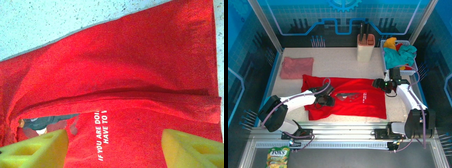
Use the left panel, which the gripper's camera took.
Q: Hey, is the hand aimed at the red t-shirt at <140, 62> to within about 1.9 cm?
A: No.
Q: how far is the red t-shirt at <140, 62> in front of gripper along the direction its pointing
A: Approximately 0.102 m.
